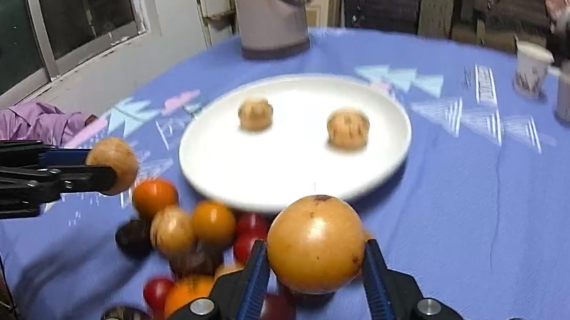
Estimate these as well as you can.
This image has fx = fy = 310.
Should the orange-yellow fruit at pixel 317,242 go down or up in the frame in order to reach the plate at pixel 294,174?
up
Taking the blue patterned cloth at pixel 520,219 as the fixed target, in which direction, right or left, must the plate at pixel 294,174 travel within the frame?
right
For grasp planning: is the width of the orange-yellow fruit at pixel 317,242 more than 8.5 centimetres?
No
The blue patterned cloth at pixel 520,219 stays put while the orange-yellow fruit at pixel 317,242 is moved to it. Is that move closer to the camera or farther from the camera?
farther
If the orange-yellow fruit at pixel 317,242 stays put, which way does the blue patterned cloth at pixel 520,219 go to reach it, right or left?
left
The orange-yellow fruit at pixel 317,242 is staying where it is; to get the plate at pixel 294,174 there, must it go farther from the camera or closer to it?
closer
